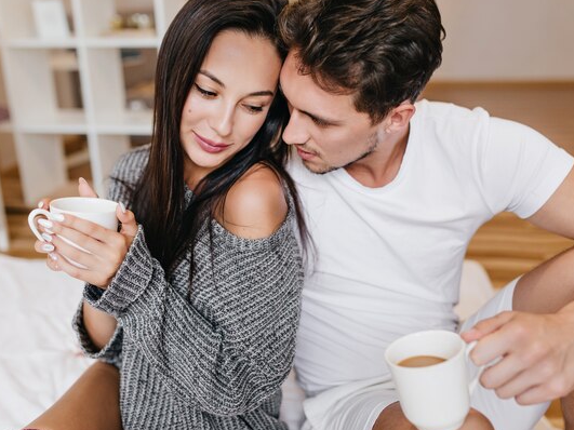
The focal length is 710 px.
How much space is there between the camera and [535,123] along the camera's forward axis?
5.21m

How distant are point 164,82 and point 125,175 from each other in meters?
0.22

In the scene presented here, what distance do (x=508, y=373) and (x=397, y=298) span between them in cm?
51

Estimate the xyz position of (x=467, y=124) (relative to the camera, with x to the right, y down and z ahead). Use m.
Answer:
(0.32, -0.16, 1.26)

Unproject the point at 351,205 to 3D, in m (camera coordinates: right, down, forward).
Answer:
(0.12, -0.02, 1.28)

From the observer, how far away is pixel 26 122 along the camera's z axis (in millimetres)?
3295

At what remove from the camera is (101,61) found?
3.20 meters

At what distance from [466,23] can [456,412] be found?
6.75 m

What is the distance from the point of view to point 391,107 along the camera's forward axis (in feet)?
3.95

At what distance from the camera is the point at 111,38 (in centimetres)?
307

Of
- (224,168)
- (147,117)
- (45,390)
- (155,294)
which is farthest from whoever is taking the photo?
(147,117)

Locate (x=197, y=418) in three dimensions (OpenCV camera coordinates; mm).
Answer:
(-149, 338, 1187)

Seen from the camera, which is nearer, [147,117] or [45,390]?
[45,390]

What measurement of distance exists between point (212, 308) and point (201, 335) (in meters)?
0.05

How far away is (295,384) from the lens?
1599 millimetres

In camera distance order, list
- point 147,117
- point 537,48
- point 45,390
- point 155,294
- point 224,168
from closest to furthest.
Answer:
point 155,294 < point 224,168 < point 45,390 < point 147,117 < point 537,48

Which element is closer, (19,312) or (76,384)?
(76,384)

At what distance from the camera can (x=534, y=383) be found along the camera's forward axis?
2.77 ft

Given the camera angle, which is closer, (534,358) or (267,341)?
(534,358)

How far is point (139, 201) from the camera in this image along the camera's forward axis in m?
1.29

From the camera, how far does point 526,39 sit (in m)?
6.92

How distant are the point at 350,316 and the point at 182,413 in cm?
35

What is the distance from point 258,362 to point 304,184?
34 centimetres
